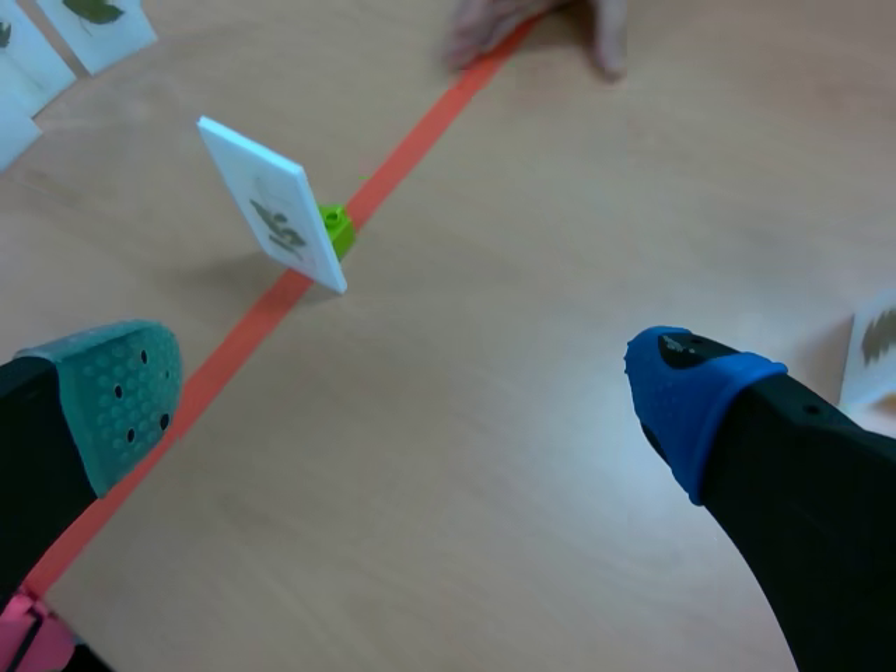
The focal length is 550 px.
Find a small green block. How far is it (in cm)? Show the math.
Location: (338, 220)
Edges: (332, 206), (348, 250)
Size in the image = sqrt((348 - 332)^2 + (250 - 206)^2) = 47 px
True size ≈ 2.8 cm
Depth = focal length * true size / size in the image = 550 * 2.8 / 47 = 32.8 cm
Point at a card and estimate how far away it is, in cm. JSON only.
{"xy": [35, 73], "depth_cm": 38.9}
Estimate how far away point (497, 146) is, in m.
0.376
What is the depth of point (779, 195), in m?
0.345
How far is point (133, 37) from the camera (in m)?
0.421
